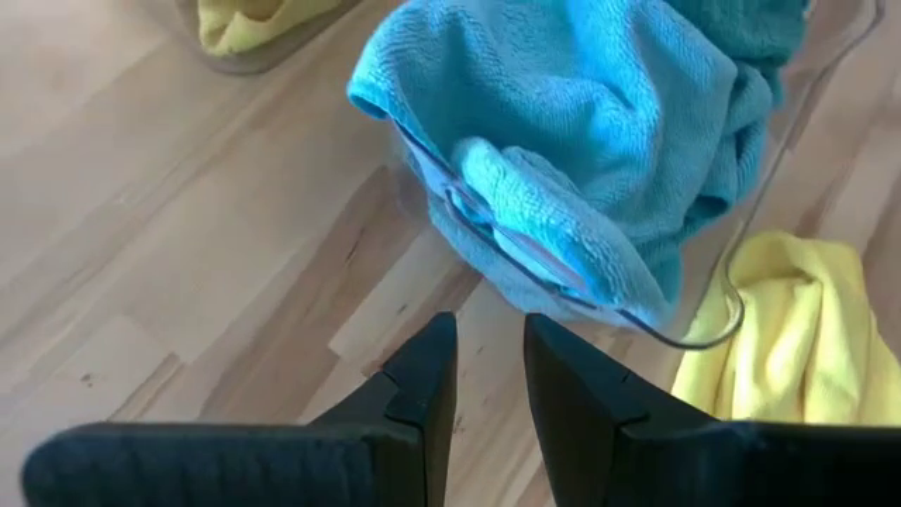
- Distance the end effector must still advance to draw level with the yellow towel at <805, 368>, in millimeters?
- approximately 136 millimeters
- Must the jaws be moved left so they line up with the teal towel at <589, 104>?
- no
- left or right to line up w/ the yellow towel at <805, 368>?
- right
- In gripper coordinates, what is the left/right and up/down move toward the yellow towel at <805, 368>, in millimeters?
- right: 201 millimeters; down: 100 millimeters
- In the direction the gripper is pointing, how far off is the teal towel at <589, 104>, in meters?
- approximately 0.097 meters
